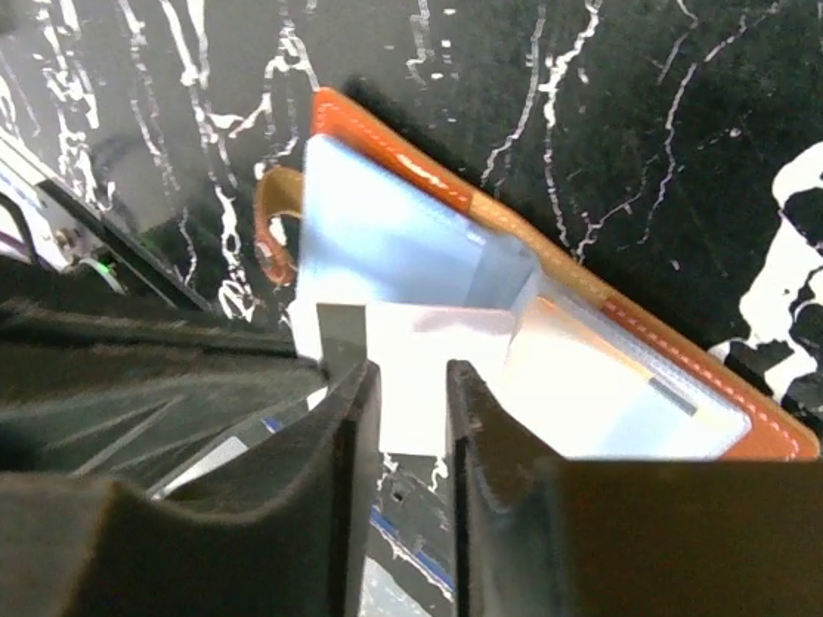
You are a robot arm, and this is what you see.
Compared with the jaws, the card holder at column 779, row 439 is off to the right.
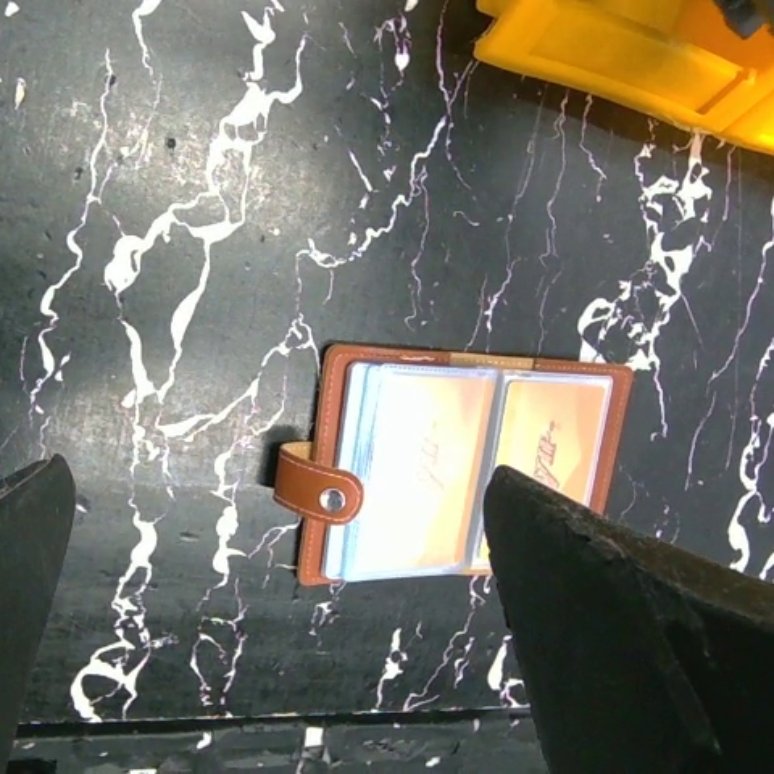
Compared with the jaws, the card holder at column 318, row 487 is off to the right.
